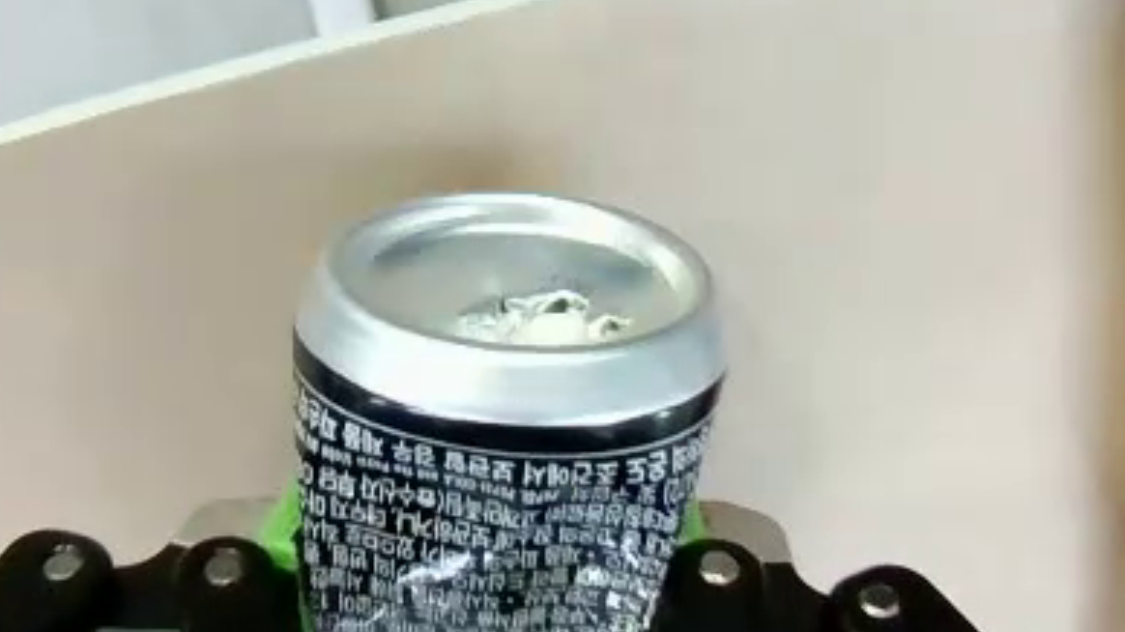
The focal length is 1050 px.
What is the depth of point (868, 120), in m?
0.16
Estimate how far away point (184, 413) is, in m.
0.17
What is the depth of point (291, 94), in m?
0.16
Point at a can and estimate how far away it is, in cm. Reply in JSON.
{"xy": [508, 355], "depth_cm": 10.0}
